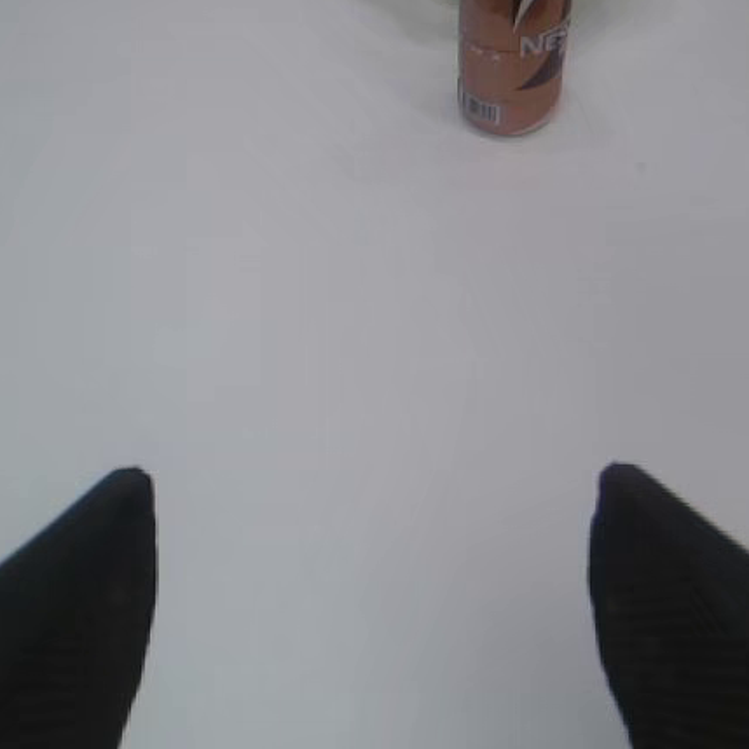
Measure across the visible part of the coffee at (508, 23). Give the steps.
Real size ≈ 5.5 cm
Endpoints: (459, 21), (569, 26)
Apparent size = √((569 - 459)² + (26 - 21)²) = 110 px
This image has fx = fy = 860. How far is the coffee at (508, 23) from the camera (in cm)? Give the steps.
Distance = focal length · real size / apparent size = 860 · 5.5 / 110 = 43.0 cm
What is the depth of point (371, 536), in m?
0.351
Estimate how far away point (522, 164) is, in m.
0.468
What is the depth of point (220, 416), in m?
0.391
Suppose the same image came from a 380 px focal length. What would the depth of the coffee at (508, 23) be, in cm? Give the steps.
Distance = focal length · real size / apparent size = 380 · 5.5 / 110 = 19.0 cm
